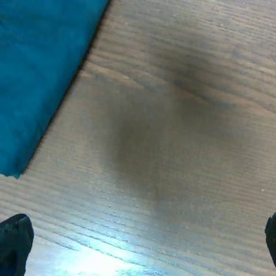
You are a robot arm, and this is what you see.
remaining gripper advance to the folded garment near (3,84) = 0.158 m
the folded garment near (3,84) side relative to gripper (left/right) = left
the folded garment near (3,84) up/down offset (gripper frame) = up: 0.016 m
